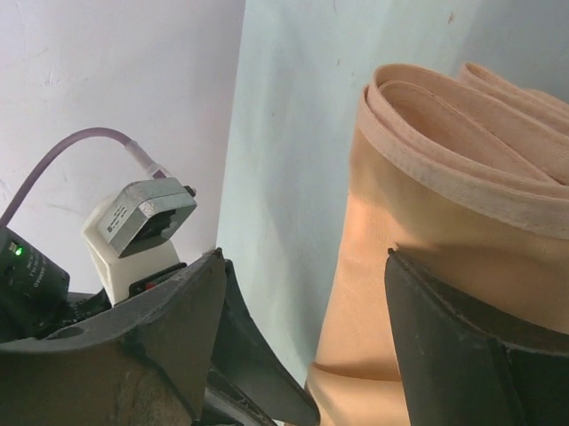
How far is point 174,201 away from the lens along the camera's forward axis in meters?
0.227

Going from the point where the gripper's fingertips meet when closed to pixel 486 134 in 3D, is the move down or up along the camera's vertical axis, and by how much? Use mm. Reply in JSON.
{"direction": "up", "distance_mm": 39}

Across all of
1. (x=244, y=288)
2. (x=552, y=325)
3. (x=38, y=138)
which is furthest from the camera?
(x=38, y=138)

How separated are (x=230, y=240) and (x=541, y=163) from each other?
0.417m

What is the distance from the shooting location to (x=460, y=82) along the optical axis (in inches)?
4.34

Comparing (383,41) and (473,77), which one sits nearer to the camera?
(473,77)

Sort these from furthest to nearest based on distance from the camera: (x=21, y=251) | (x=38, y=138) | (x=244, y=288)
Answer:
(x=38, y=138) > (x=244, y=288) > (x=21, y=251)

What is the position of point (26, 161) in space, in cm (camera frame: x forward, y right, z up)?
(51.7, -33.6, 6.7)

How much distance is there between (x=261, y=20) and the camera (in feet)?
1.115

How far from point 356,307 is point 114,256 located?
14.0cm

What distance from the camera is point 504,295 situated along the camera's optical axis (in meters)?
0.103

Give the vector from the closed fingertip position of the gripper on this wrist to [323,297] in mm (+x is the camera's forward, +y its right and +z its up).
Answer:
(89, 17, -36)

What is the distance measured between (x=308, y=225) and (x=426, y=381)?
0.546ft

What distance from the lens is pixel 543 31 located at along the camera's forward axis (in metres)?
0.100

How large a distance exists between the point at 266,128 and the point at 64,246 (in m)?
0.452

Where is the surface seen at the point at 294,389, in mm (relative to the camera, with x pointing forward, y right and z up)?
(240, 7, -111)

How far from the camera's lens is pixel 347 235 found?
0.159 meters

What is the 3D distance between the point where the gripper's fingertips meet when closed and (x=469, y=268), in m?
0.061

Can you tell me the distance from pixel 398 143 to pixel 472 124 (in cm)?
2.2

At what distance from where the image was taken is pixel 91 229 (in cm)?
22.6

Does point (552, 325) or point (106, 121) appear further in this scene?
point (106, 121)

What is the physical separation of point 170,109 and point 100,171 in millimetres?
137

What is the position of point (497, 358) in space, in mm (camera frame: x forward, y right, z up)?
(60, 35, -24)

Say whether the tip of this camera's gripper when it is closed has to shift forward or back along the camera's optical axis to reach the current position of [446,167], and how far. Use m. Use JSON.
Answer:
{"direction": "back", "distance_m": 0.048}

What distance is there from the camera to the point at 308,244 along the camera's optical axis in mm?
259

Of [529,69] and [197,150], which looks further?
[197,150]

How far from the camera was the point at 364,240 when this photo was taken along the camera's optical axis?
5.93 inches
